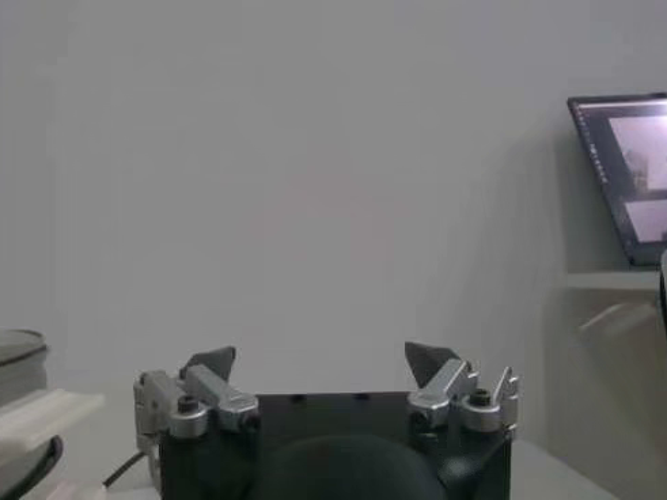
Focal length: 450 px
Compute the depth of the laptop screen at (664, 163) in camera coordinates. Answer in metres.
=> 0.648 m
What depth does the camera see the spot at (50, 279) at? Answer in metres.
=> 0.555 m
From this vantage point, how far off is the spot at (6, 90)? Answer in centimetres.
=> 55.4 cm
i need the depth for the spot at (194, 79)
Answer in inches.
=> 23.3 in
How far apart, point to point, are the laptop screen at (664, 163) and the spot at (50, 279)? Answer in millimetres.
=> 848 mm
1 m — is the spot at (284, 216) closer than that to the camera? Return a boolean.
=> True
